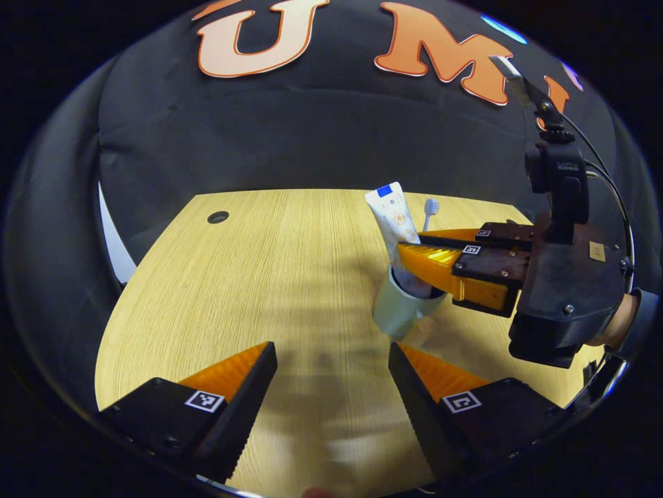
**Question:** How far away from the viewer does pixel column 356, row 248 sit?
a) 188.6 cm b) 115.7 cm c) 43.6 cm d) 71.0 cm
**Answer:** c

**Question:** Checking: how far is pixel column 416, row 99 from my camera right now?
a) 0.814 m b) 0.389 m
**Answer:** b

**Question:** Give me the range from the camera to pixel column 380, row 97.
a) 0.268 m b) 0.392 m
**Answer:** b

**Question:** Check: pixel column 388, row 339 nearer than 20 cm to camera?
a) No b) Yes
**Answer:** a

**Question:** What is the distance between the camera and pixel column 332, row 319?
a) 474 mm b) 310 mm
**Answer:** b

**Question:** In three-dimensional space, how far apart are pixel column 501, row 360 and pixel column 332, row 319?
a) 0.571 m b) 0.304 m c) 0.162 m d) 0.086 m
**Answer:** b

